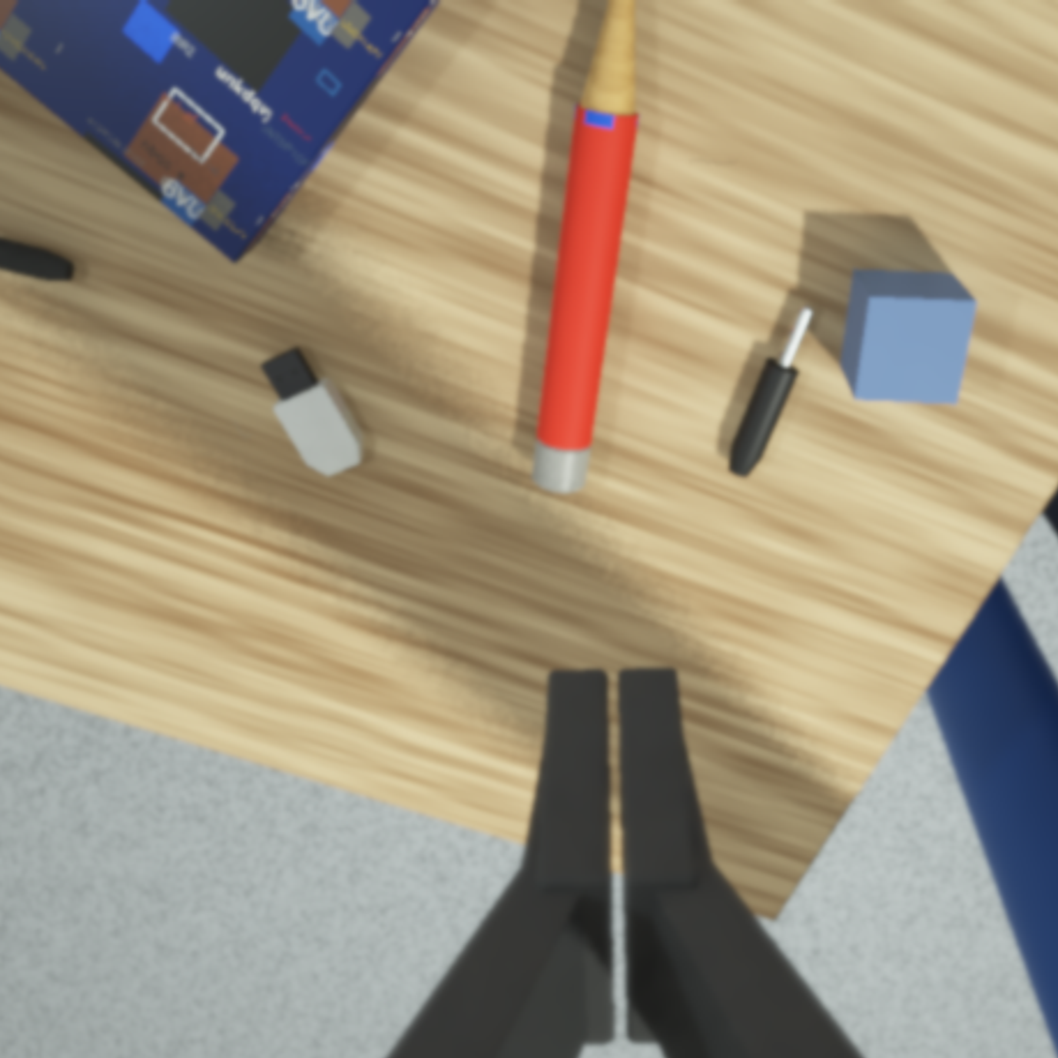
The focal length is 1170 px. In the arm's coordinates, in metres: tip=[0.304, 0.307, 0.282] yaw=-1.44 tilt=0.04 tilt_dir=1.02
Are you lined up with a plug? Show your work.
Plug: pixel (768, 402)
Going straight down, the gripper lands at: (633, 219)
Gap right in the picture: about 0.039 m
Gap up in the picture: about -0.049 m
Picture right, in the arm's axes = (cos(yaw), sin(yaw)) = (cos(-1.44), sin(-1.44)) = (0.130, -0.991)
Picture up, in the arm's axes = (-sin(yaw), cos(yaw)) = (0.991, 0.130)
Move = gap right * picture right + gap up * picture up = 0.039 * (0.130, -0.991) + (-0.049) * (0.991, 0.130) = (-0.043, -0.045) m
Target = tip + move = (0.304, 0.307) + (-0.043, -0.045) = (0.261, 0.262) m
Distance to move = sqrt((-0.043)^2 + (-0.045)^2) = 0.062 m
Lined up (within 0.02 m)? 0.062 >= 0.02, so no
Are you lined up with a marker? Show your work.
Marker: pixel (588, 257)
Going straight down, the gripper lands at: (633, 219)
Gap right in the picture: about -0.012 m
Gap up in the picture: about -0.006 m
Picture right, in the arm's axes = (cos(yaw), sin(yaw)) = (cos(-1.44), sin(-1.44)) = (0.130, -0.991)
Picture up, in the arm's axes = (-sin(yaw), cos(yaw)) = (0.991, 0.130)
Move = gap right * picture right + gap up * picture up = -0.012 * (0.130, -0.991) + (-0.006) * (0.991, 0.130) = (-0.008, 0.011) m
Target = tip + move = (0.304, 0.307) + (-0.008, 0.011) = (0.296, 0.318) m
Distance to move = sqrt((-0.008)^2 + 0.011^2) = 0.014 m
Lined up (within 0.02 m)? 0.014 < 0.02, so yes
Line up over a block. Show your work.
Block: pixel (907, 335)
Going straight down, the gripper lands at: (633, 219)
Gap right in the picture: about 0.072 m
Gap up in the picture: about -0.025 m
Picture right, in the arm's axes = (cos(yaw), sin(yaw)) = (cos(-1.44), sin(-1.44)) = (0.130, -0.991)
Picture up, in the arm's axes = (-sin(yaw), cos(yaw)) = (0.991, 0.130)
Move = gap right * picture right + gap up * picture up = 0.072 * (0.130, -0.991) + (-0.025) * (0.991, 0.130) = (-0.015, -0.075) m
Target = tip + move = (0.304, 0.307) + (-0.015, -0.075) = (0.289, 0.232) m
Distance to move = sqrt((-0.015)^2 + (-0.075)^2) = 0.076 m
Lined up to begin with (within 0.02 m)? 0.076 >= 0.02, so no
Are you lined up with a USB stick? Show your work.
USB stick: pixel (314, 413)
Going straight down, the gripper lands at: (633, 219)
Gap right in the picture: about -0.095 m
Gap up in the picture: about -0.052 m
Picture right, in the arm's axes = (cos(yaw), sin(yaw)) = (cos(-1.44), sin(-1.44)) = (0.130, -0.991)
Picture up, in the arm's axes = (-sin(yaw), cos(yaw)) = (0.991, 0.130)
Move = gap right * picture right + gap up * picture up = -0.095 * (0.130, -0.991) + (-0.052) * (0.991, 0.130) = (-0.064, 0.087) m
Target = tip + move = (0.304, 0.307) + (-0.064, 0.087) = (0.240, 0.394) m
Distance to move = sqrt((-0.064)^2 + 0.087^2) = 0.108 m
Lined up (within 0.02 m)? 0.108 >= 0.02, so no
